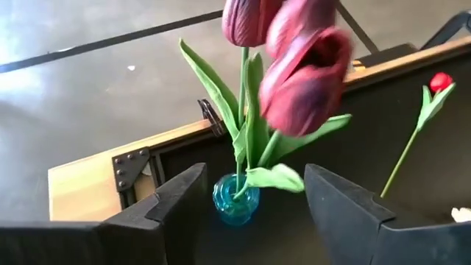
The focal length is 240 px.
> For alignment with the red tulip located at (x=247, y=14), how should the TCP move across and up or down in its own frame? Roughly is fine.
0 cm to the left and 7 cm up in the end effector's frame.
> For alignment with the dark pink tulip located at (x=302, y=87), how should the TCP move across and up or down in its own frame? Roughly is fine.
2 cm to the right and 4 cm up in the end effector's frame.
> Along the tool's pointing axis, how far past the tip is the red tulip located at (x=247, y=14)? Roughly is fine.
About 5 cm.
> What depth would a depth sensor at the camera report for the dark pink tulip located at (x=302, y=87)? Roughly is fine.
About 10 cm.
